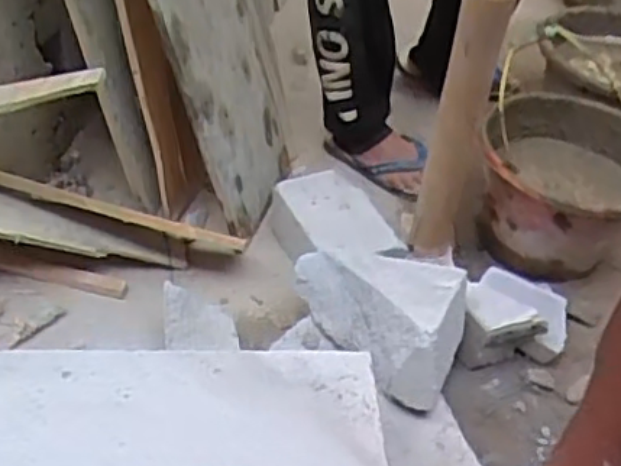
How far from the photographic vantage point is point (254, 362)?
2.955 feet

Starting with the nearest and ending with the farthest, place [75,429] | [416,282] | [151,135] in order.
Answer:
[75,429], [416,282], [151,135]

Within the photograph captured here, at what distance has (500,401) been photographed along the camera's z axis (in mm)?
1189

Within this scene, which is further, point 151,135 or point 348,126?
point 348,126

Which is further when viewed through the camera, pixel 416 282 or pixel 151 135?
pixel 151 135

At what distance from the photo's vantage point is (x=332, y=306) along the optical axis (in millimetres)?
1160

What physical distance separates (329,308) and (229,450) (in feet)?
1.244

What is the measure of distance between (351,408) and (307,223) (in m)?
0.456

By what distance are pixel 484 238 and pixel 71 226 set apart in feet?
2.149

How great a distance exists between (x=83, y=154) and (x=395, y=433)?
90.4 cm

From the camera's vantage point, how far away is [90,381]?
863mm

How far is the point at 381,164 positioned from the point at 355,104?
116 millimetres

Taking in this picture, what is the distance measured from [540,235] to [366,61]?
414 mm

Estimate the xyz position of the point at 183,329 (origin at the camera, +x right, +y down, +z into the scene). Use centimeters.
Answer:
(-17.6, 13.3, 114.7)

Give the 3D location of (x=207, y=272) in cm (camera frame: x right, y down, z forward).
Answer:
(-16.8, 6.5, 135.6)

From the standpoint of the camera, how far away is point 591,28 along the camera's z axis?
5.342 ft

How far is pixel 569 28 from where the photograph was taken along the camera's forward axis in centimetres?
160.2

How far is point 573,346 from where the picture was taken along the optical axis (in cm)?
128.0

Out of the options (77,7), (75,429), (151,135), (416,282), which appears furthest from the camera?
(151,135)

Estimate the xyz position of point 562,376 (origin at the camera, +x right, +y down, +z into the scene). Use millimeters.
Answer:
(363, 209, 1237)

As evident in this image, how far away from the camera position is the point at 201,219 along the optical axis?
1.393 m

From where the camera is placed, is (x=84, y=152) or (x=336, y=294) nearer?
(x=336, y=294)

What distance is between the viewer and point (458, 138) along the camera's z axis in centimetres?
135.5
